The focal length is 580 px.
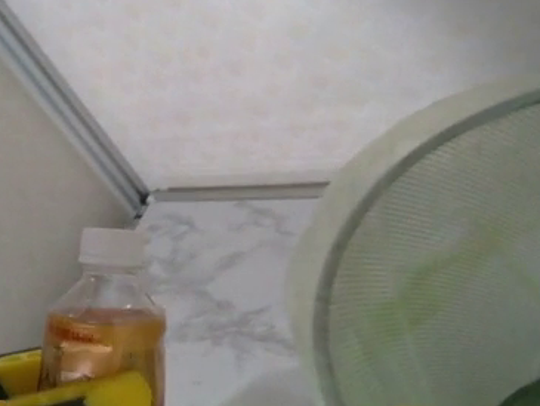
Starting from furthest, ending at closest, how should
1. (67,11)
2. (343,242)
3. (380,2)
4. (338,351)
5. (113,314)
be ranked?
(67,11) > (380,2) > (343,242) > (338,351) > (113,314)

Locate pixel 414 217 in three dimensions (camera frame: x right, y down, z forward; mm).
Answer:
(85, 8, 360)

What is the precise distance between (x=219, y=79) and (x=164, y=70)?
7.8 centimetres

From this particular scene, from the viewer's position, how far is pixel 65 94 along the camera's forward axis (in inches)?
33.39

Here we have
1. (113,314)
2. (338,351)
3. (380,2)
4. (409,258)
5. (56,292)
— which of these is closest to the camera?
(113,314)

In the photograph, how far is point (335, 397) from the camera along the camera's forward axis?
0.868ft

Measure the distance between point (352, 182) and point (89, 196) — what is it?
2.236ft

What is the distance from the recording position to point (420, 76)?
625 millimetres

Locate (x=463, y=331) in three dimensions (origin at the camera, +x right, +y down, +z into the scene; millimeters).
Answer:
(136, 91, 432)

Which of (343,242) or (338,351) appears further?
(343,242)

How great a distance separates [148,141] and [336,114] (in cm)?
31.8

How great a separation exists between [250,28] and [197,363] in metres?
0.385

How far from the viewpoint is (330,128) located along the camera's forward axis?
728 millimetres

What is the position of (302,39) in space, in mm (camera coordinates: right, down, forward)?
(33, -175, 636)

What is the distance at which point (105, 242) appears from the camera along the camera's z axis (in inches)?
10.88

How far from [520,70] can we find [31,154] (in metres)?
0.639

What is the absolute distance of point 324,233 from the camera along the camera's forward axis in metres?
0.326

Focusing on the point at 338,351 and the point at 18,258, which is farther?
the point at 18,258

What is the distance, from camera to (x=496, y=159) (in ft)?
1.180

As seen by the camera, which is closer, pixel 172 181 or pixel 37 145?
pixel 37 145

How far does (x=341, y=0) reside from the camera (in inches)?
23.02

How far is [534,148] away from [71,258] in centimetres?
71.6

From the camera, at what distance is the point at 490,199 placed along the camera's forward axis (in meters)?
0.376
